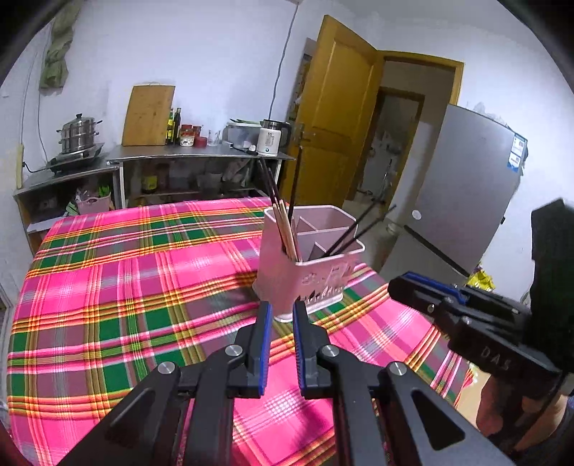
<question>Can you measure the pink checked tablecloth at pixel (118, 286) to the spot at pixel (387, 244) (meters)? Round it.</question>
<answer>Approx. 2.6 m.</answer>
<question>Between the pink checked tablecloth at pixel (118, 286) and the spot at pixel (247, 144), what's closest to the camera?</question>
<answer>The pink checked tablecloth at pixel (118, 286).</answer>
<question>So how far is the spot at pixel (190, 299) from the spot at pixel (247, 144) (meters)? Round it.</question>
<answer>Approx. 1.4 m.</answer>
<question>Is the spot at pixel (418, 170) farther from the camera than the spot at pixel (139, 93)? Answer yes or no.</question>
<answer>Yes.</answer>
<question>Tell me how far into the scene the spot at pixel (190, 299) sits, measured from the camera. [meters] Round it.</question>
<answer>Approx. 0.3 m.</answer>
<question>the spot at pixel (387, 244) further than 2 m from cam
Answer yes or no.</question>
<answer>Yes.</answer>
